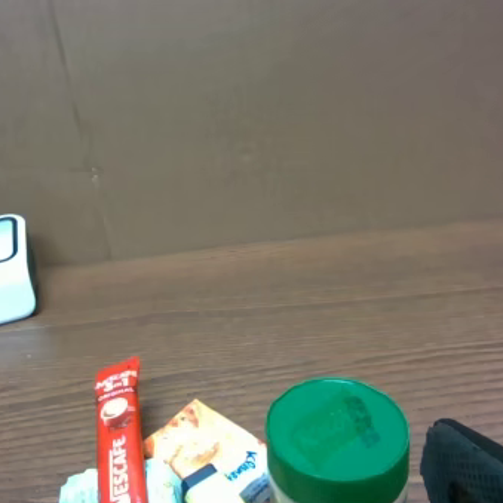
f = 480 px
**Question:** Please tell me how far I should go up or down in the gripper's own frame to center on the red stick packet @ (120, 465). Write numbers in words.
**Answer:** Down one hundred forty-three millimetres.

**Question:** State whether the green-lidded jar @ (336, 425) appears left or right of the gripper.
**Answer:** Right.

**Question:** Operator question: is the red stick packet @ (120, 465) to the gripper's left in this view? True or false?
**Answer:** True.

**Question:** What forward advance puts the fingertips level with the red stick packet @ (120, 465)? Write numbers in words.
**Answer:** One hundred twenty-seven millimetres.

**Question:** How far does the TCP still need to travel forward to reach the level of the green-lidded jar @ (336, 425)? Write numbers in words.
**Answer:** Ninety-eight millimetres.

